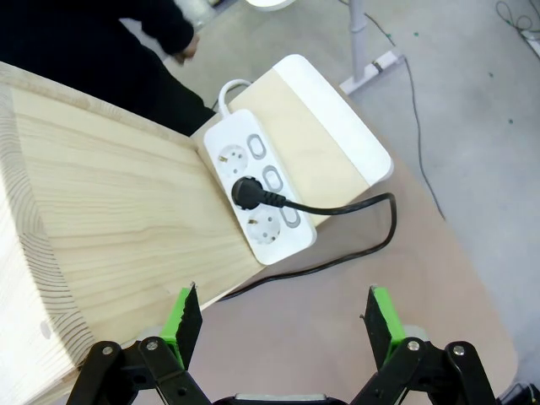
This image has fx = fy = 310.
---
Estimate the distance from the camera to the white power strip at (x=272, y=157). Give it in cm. ~33.1 centimeters
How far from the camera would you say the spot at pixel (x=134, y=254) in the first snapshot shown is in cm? ~17.3 centimeters
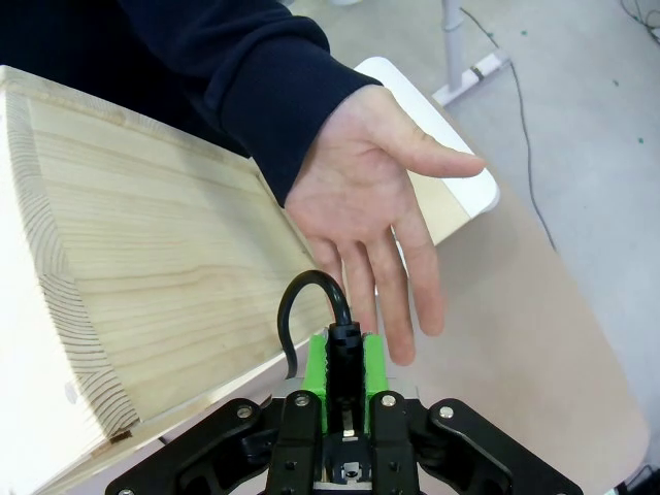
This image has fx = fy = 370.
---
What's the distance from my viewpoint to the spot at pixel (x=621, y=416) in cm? ~31.5 centimeters
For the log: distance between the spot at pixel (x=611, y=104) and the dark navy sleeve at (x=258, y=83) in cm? ~149.6 centimeters
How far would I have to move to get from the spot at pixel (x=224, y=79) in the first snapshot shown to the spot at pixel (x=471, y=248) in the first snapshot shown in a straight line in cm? ~147.8 centimeters
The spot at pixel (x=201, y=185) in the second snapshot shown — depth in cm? ~26.8 centimeters
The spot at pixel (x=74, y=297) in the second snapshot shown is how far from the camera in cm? ~11.8 centimeters
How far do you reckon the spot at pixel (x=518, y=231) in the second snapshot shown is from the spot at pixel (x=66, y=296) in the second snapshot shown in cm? ~39.3 centimeters
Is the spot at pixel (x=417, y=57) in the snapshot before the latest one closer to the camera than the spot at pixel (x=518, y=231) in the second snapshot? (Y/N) N
